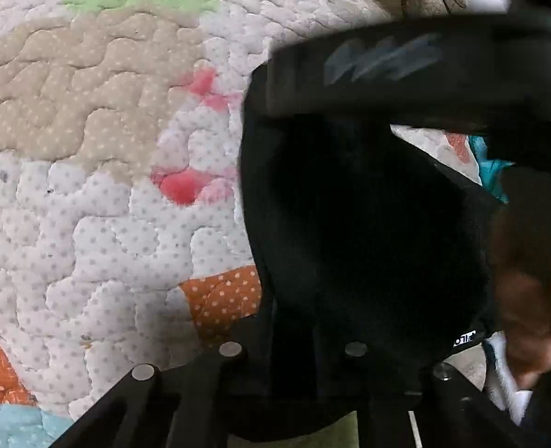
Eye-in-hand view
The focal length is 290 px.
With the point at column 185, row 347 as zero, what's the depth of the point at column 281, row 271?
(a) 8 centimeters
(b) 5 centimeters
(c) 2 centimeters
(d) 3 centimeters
(d)
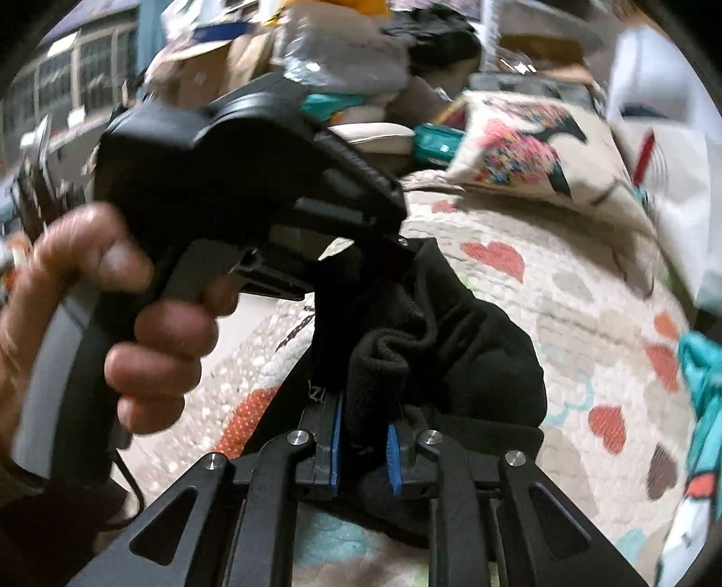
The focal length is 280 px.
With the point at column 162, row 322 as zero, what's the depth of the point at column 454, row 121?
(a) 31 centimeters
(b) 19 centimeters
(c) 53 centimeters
(c)
